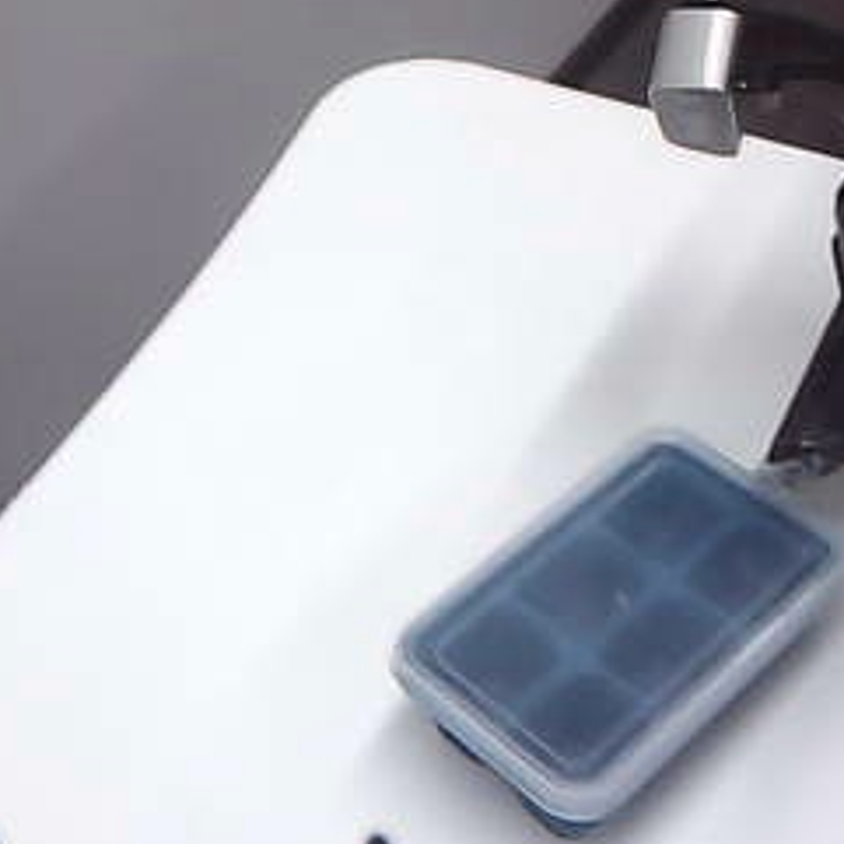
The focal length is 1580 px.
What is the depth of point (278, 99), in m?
1.275
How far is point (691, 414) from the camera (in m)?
0.507
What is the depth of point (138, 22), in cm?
107.4
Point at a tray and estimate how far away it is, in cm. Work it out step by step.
Position in the image: (621, 625)
Edges: (530, 530), (716, 716)
Size in pixels = sqrt((716 - 530)^2 + (716 - 530)^2) = 263 px
Real size: about 6.7 cm
Distance from the camera = focal length * real size / size in pixels = 1580 * 6.7 / 263 = 40.3 cm
